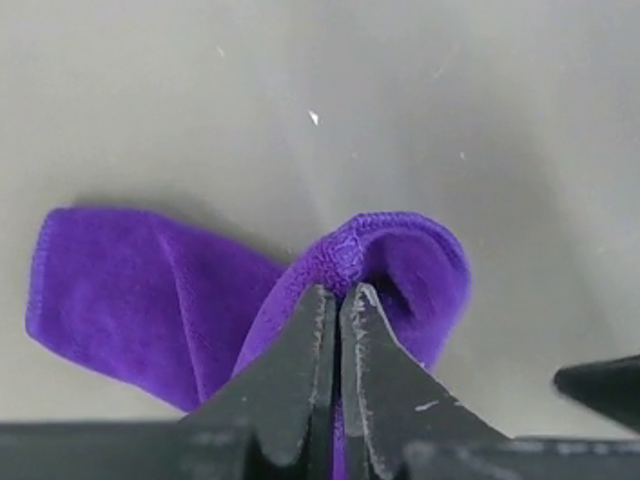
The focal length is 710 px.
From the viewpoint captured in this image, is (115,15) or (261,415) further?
(115,15)

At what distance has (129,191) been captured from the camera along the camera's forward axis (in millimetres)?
370

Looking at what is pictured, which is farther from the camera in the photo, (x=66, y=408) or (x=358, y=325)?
(x=66, y=408)

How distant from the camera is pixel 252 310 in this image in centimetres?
35.0

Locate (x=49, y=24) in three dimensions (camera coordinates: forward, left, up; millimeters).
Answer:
(368, 142, 113)

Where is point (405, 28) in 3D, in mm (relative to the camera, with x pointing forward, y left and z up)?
(360, -44, 110)

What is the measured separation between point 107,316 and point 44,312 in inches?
1.21

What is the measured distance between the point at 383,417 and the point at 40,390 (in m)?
0.34

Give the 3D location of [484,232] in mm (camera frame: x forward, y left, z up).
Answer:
(362, -85, 4)

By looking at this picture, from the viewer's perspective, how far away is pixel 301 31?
0.36 meters

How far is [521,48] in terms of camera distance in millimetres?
358

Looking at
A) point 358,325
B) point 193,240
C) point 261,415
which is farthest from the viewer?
point 193,240

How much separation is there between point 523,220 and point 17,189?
26.4cm

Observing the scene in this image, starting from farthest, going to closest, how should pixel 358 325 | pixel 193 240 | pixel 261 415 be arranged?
1. pixel 193 240
2. pixel 358 325
3. pixel 261 415

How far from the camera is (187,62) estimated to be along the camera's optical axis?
366 millimetres

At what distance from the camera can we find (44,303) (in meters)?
0.35

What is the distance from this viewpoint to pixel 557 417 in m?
0.36

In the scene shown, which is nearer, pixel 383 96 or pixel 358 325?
pixel 358 325

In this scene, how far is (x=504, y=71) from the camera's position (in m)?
0.36

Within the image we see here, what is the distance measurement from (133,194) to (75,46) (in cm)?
8.4

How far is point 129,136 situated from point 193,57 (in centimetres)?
5.3

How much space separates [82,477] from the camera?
0.110ft

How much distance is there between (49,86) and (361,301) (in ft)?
0.96
